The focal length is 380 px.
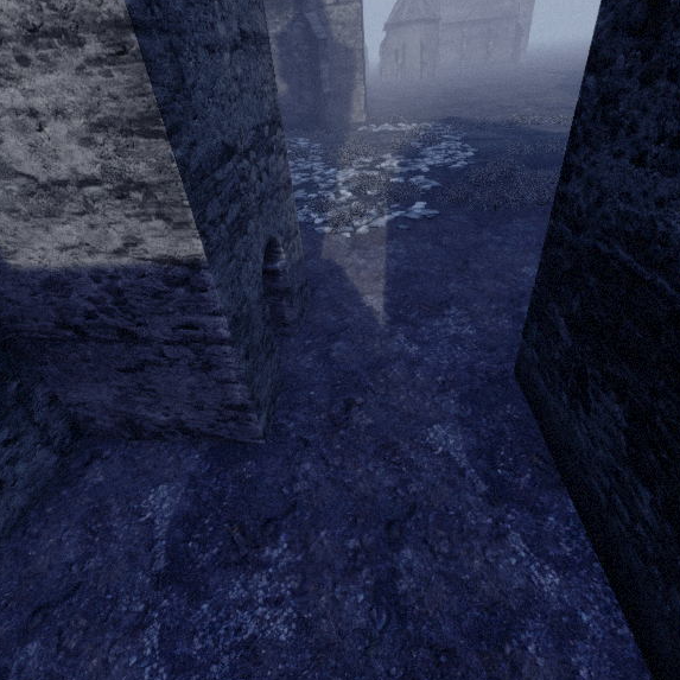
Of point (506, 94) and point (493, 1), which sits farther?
point (493, 1)

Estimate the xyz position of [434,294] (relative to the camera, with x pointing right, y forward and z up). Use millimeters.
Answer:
(1803, 7228, 874)

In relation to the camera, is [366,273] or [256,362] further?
[366,273]

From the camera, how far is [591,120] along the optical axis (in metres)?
3.19

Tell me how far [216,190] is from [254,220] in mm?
985

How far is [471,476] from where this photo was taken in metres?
4.22

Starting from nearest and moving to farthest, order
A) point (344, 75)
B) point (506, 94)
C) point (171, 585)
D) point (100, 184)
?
point (100, 184), point (171, 585), point (344, 75), point (506, 94)

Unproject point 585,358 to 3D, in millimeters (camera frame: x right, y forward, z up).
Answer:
(2198, 3445, -162)

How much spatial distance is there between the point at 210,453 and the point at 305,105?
2522 cm

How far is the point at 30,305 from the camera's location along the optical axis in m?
3.76

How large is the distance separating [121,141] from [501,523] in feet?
15.3

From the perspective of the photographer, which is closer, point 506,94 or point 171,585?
point 171,585

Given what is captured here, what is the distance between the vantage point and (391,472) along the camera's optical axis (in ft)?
14.2

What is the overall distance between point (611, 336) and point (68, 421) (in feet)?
19.5

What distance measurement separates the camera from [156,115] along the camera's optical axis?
256 cm

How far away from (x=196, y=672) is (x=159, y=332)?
2876 millimetres

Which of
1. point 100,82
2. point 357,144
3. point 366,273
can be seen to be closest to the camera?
point 100,82

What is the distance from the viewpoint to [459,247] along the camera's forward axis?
877cm

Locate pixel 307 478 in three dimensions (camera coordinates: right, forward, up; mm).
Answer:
(-366, 4364, -1562)

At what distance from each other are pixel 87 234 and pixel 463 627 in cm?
452

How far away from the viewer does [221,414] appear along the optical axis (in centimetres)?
452

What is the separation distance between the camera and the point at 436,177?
1352 cm

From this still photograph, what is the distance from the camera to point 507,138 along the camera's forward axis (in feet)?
57.9
